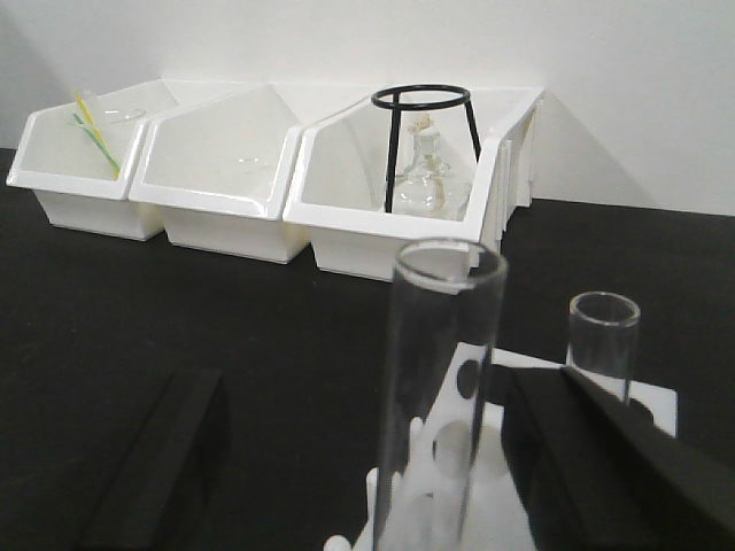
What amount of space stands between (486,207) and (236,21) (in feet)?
1.37

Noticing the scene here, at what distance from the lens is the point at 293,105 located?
2.130 ft

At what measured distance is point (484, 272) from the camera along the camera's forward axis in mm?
107

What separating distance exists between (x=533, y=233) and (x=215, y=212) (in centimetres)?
27.8

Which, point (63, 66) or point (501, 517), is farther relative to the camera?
point (63, 66)

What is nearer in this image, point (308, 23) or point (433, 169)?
point (433, 169)

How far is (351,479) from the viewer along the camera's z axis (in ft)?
0.91

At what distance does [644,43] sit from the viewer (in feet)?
1.62

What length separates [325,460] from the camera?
290 millimetres

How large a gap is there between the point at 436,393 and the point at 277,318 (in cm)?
30.4

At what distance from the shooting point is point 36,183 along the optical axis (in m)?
0.55

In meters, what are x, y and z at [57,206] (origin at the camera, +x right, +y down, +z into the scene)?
(-0.313, -0.054, 0.576)

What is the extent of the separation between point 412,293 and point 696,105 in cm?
49.7

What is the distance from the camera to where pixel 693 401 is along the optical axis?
12.47 inches

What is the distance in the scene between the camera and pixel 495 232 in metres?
0.44

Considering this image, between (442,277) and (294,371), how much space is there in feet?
0.86

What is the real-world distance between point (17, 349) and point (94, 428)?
12.2cm

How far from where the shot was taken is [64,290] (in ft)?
1.55

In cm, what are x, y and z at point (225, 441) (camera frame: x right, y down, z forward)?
(-2.7, 3.4, 10.8)

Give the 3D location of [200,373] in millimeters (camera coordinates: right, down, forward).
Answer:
(-31, 21, 105)

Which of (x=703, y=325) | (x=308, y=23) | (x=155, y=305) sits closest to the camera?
(x=703, y=325)

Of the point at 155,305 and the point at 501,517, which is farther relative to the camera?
the point at 155,305

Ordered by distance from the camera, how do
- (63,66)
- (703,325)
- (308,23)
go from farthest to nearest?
1. (63,66)
2. (308,23)
3. (703,325)
